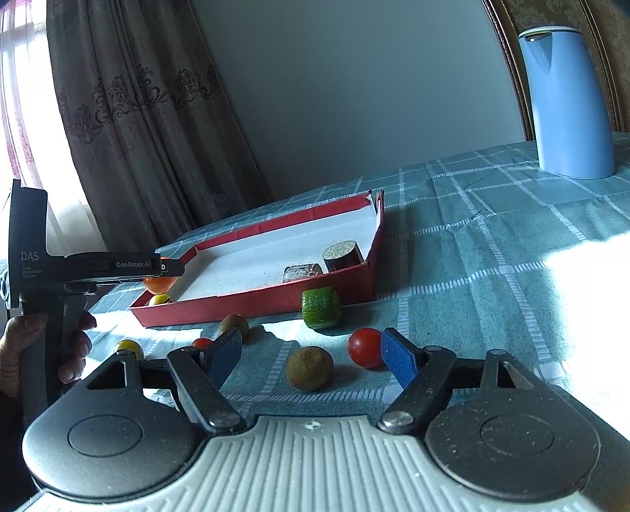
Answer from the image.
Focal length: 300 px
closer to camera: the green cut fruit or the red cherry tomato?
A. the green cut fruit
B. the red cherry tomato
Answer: B. the red cherry tomato
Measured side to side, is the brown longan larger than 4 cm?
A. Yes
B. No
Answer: B. No
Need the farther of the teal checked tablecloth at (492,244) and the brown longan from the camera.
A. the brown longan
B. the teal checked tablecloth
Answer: B. the teal checked tablecloth
